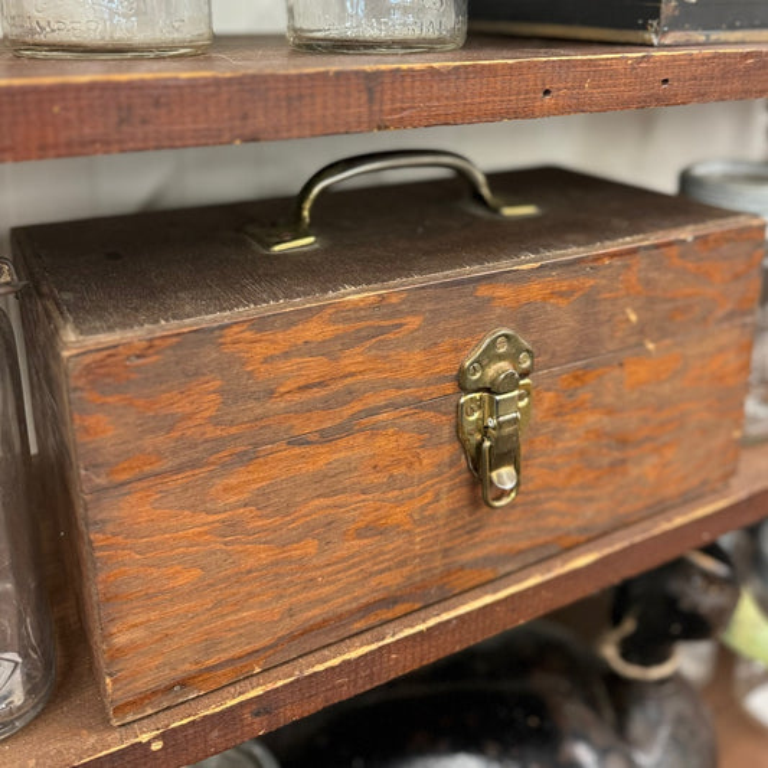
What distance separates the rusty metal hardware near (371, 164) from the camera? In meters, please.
0.613 m
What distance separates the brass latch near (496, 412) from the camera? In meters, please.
0.602 m
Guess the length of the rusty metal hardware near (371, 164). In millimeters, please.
131 mm
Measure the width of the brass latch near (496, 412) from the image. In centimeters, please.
3.1 cm
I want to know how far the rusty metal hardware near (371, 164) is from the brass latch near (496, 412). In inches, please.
4.9 in
